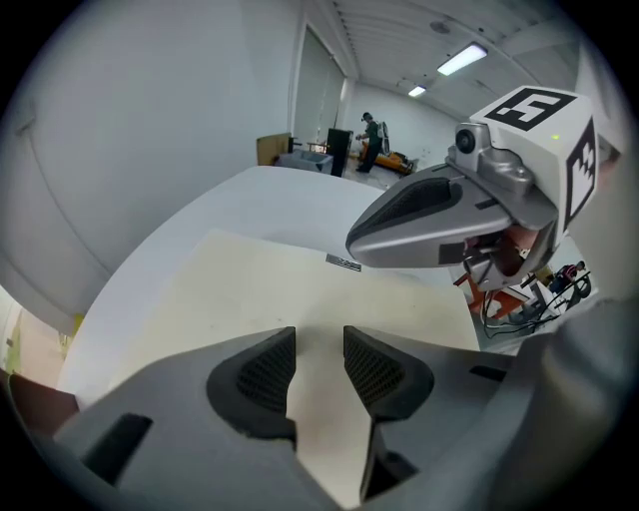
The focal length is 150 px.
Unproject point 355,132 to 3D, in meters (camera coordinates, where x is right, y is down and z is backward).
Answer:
(1.111, -3.660, -3.717)

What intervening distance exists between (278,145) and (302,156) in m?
0.37

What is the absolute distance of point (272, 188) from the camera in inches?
14.47

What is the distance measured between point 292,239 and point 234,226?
0.378 feet

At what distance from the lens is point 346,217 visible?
12.35 inches

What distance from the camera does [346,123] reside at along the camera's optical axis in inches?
142.06

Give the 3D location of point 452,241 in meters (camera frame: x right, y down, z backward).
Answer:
(0.070, -0.007, -0.063)

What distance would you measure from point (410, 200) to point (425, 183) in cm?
1.8

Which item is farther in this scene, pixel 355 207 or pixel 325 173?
pixel 325 173

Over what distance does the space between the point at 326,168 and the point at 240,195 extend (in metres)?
1.43

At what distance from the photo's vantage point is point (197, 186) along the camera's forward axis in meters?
0.70

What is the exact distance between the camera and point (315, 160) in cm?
161.7

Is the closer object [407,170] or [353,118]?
[353,118]

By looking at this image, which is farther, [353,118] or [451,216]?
[353,118]

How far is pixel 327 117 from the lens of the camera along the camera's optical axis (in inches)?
106.74

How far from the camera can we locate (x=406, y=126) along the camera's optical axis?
131.88 inches

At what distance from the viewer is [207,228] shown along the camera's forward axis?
0.24 metres
